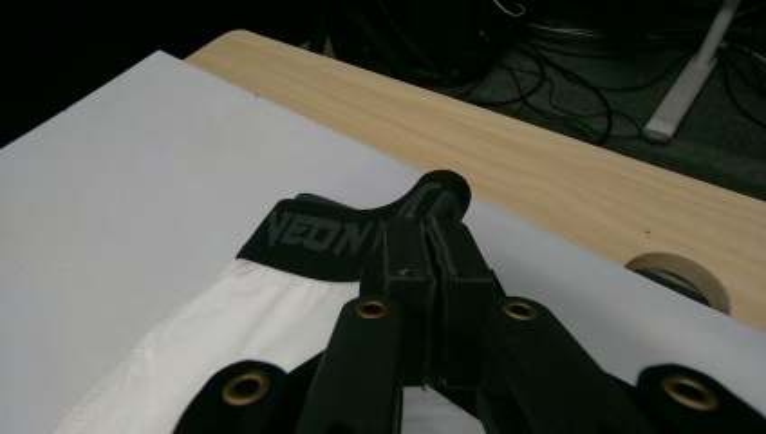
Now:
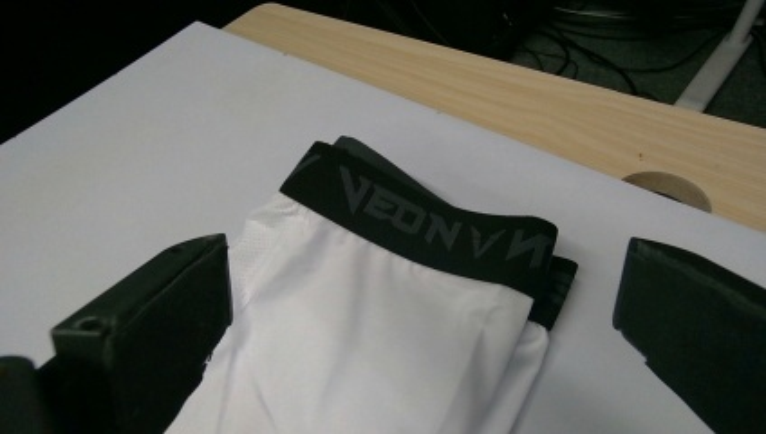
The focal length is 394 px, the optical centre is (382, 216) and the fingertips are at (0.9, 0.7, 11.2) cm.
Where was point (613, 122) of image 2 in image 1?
[615, 190]
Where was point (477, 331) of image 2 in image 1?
out of view
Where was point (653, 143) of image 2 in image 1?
[659, 218]
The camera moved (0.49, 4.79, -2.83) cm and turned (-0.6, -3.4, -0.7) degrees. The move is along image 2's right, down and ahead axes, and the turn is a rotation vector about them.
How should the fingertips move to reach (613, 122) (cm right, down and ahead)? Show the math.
In image 1: (615, 190)
Lens distortion: small
Without the rotation = (615, 190) rotated by (0.6, 3.4, 0.7) degrees = (648, 188)
Parallax in y = 188 − 122 = 66 px
Pixels from centre = 188 − 216 = -28 px
Depth = (focal length × move down − pixels from centre × move ahead) ÷ parallax = (394 × 4.79 − (-28) × (-2.83)) ÷ 66 = (1887.26 − 79.24) ÷ 66 = 1808.02 ÷ 66 = 27.4 cm
Right of the camera = (x − centre x) × depth ÷ focal length = (613 − 382) × 27.4 ÷ 394 = 16.1 cm
Down from the camera = (y − centre y) × depth ÷ focal length = (122 − 216) × 27.4 ÷ 394 = -6.5 cm
From the fingertips = (right, down, depth) − fingertips = (16.1, -6.5, 27.4) − (0.9, 0.7, 11.2) = (15.2, -7.2, 16.2) cm
Is that point where the fingertips would close? no
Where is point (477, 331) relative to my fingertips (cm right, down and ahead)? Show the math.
In image 1: out of view, so can't triangulate
Depth by eye ≈ 17.7 cm
Right of the camera = (x − centre x) × depth ÷ focal length = (477 − 382) × 17.7 ÷ 394 = 4.3 cm
Down from the camera = (y − centre y) × depth ÷ focal length = (331 − 216) × 17.7 ÷ 394 = 5.2 cm
From the fingertips = (right, down, depth) − fingertips = (4.3, 5.2, 17.7) − (0.9, 0.7, 11.2) = (3.4, 4.5, 6.5) cm
Is that point where the fingertips would close? no
